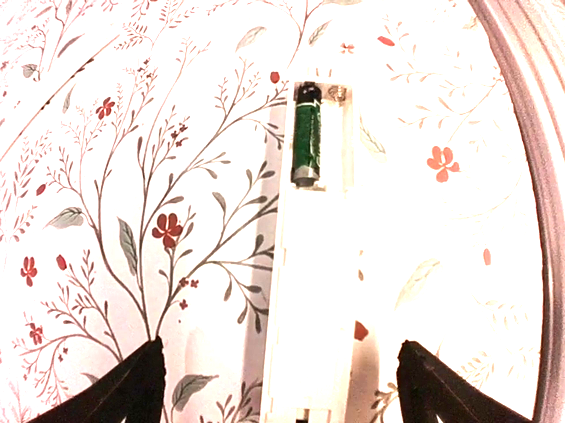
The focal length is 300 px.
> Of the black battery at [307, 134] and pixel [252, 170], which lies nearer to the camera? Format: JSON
{"value": "black battery at [307, 134]"}
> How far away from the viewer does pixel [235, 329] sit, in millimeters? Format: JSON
{"value_mm": 116}
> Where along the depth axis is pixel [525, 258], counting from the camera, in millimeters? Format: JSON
{"value_mm": 113}
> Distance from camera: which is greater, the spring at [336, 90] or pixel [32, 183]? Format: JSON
{"value": "pixel [32, 183]"}
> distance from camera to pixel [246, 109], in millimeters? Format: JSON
{"value_mm": 141}
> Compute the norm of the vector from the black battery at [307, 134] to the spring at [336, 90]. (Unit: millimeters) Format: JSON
{"value_mm": 26}
